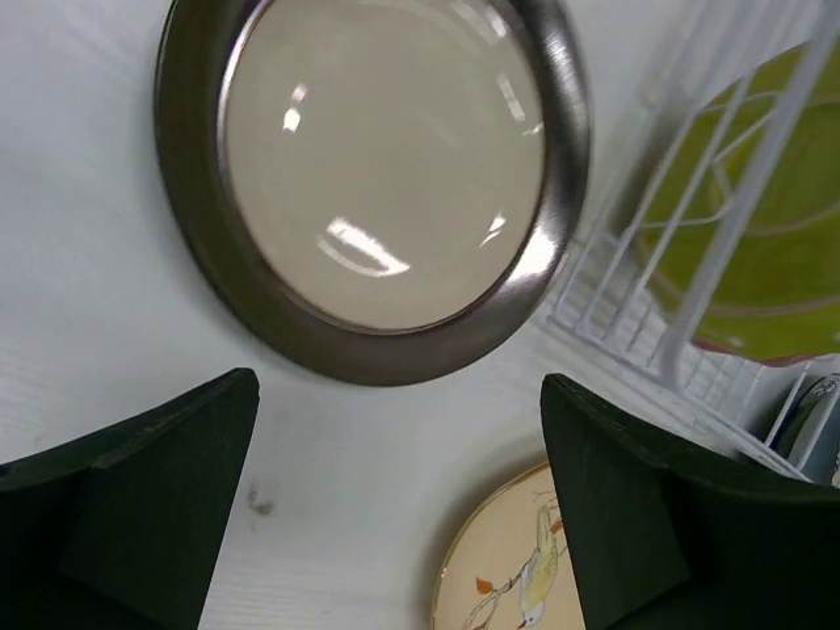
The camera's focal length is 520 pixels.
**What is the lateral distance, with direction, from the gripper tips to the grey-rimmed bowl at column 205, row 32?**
7.8 cm left

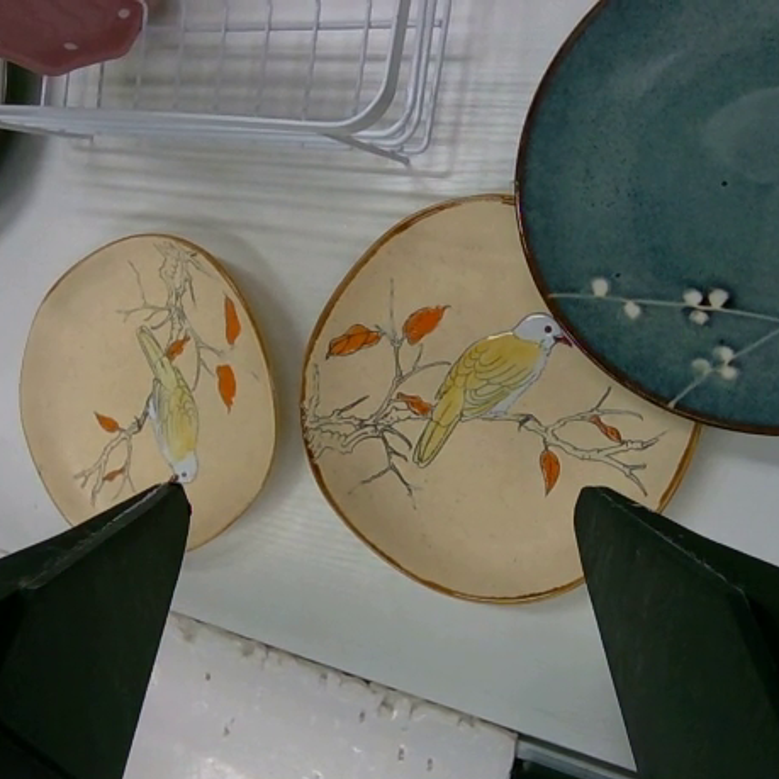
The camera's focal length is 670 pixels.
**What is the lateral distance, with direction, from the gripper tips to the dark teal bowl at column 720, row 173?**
14.7 cm right

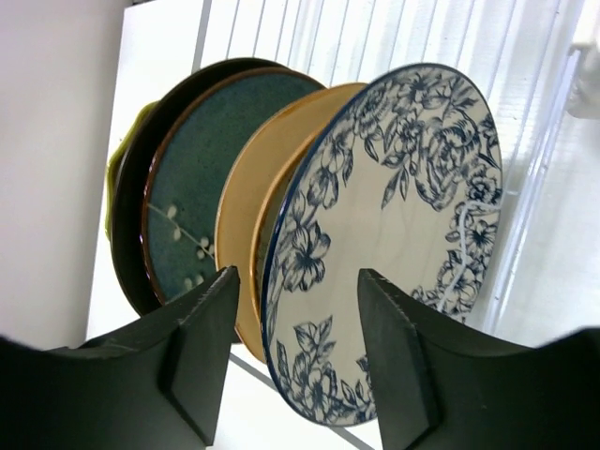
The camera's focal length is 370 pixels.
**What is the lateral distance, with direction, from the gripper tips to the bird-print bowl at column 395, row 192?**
5.6 cm right

